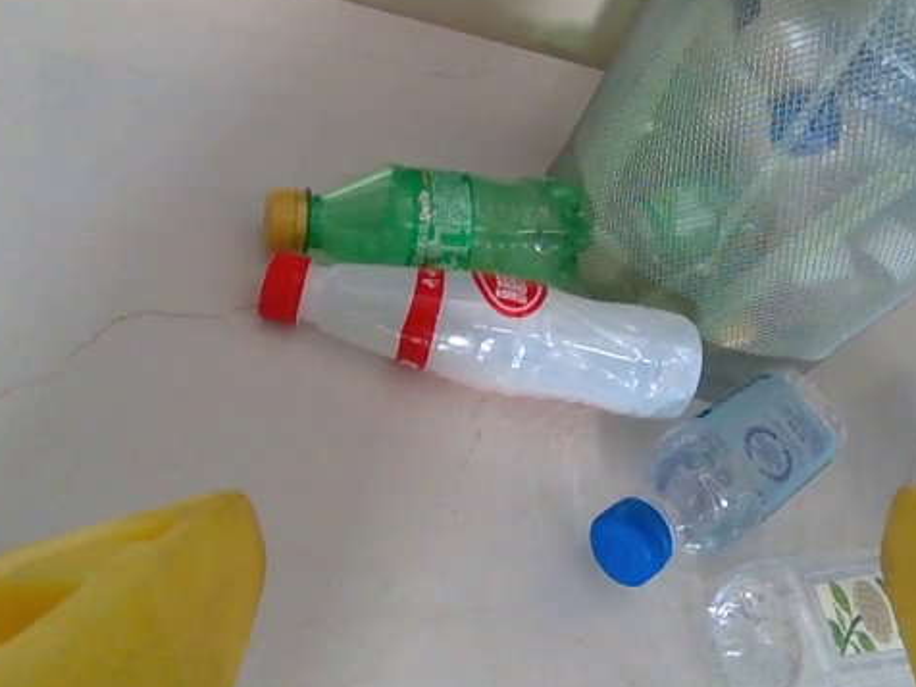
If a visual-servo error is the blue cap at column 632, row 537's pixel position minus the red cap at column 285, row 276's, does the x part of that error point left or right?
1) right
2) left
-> 1) right
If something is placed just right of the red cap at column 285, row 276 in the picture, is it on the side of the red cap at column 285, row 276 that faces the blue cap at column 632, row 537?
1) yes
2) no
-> 1) yes
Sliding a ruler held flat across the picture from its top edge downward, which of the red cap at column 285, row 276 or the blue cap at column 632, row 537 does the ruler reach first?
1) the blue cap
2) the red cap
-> 2) the red cap
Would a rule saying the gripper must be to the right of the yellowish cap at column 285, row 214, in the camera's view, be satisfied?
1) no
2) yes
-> 2) yes
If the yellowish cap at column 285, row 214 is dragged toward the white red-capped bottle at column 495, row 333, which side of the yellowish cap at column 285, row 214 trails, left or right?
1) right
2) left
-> 2) left
